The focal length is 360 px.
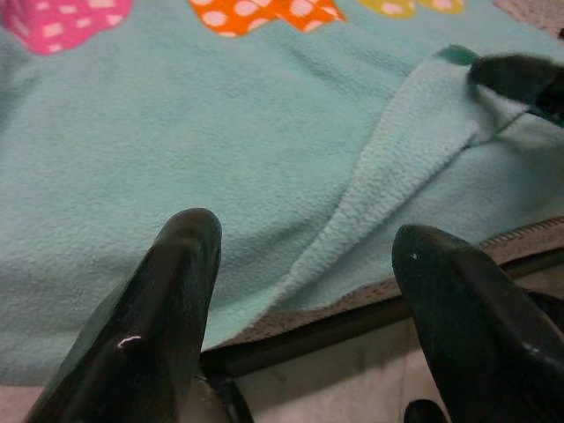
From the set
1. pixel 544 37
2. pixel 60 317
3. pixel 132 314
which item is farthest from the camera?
pixel 544 37

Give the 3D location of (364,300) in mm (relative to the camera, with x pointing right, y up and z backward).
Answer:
(80, -90, -355)

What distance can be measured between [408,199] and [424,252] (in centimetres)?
13.4

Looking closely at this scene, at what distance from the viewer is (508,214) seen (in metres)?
0.258

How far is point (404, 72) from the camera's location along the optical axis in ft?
0.919

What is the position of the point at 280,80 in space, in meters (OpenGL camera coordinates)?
(-0.002, 0.091, -0.252)

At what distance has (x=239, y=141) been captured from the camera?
21.2cm

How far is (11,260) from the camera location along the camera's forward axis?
0.159 m

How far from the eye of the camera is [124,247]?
0.555 feet

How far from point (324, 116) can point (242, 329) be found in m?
0.143

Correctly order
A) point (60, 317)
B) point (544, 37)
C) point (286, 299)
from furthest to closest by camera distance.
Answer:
point (544, 37) > point (286, 299) > point (60, 317)

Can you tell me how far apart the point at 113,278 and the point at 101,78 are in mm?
135

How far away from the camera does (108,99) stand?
217 mm

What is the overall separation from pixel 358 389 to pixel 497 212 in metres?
0.430

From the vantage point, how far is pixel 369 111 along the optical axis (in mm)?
244

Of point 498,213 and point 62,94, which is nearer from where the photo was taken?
point 62,94

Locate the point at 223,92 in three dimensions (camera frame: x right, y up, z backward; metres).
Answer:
(-0.040, 0.077, -0.236)

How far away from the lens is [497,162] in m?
0.238

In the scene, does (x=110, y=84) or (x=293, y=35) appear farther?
(x=293, y=35)

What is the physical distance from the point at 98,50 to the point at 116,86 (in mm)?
41

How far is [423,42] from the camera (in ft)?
1.028

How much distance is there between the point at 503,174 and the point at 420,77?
8.9cm

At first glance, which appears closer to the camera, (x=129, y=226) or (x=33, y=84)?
(x=129, y=226)
